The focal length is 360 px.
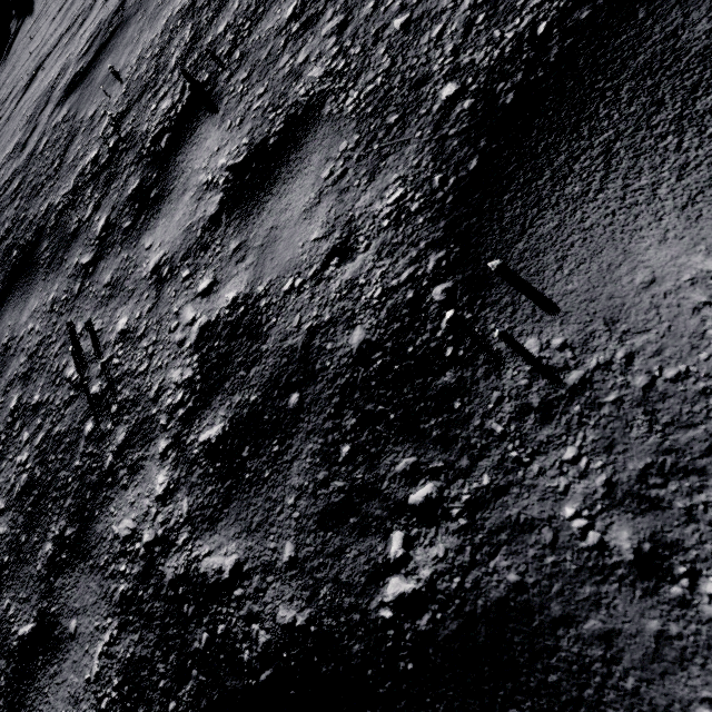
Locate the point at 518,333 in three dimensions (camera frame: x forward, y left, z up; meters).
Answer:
(0.85, -0.39, 0.05)

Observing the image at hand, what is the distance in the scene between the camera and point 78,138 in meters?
3.35

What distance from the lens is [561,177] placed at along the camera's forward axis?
35.3 inches

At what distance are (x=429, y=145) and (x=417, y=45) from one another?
1.62 ft

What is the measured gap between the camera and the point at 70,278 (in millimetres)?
2467

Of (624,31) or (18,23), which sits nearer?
(624,31)

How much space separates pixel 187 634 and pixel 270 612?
13.8 inches

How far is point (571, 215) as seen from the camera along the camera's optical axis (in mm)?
859

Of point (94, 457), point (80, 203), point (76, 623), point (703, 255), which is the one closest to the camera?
point (703, 255)

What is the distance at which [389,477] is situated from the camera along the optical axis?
0.91m

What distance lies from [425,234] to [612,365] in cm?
60

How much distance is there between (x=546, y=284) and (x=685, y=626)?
673 mm

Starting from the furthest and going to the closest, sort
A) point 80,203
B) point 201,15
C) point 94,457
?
point 80,203, point 201,15, point 94,457

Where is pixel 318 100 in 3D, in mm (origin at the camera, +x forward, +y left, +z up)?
(1535, 161, 1101)

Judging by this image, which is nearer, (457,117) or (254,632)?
(254,632)

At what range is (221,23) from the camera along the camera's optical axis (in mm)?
2342

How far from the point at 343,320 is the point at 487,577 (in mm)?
760

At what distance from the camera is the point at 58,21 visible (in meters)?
7.29

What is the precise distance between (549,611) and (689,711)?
8.2 inches

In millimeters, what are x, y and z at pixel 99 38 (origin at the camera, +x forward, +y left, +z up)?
(4137, 2980, 3691)

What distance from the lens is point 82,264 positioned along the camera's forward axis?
2.42 meters

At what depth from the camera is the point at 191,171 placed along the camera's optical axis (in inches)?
77.5

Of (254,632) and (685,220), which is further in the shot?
(254,632)
